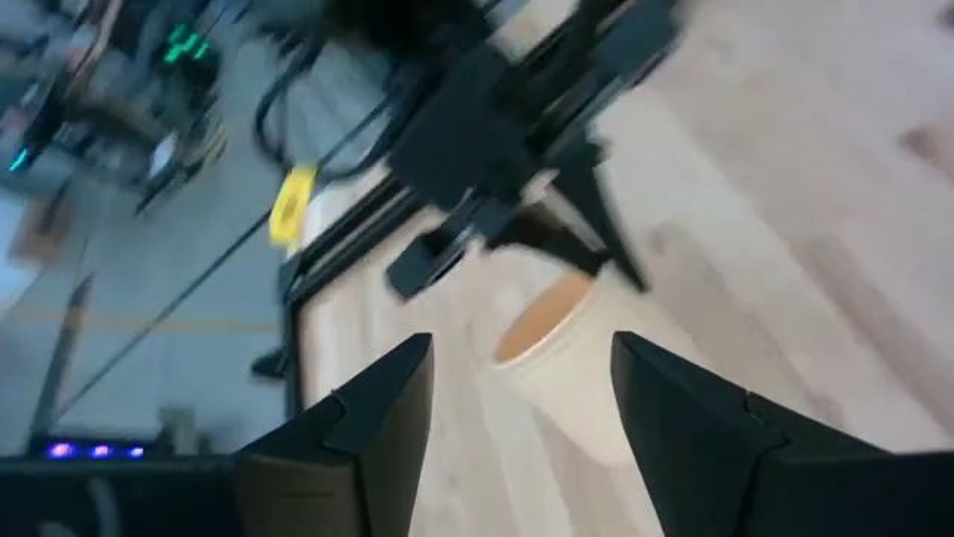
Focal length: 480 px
the mug at (552, 358) distance from fingertips = 10.5 centimeters
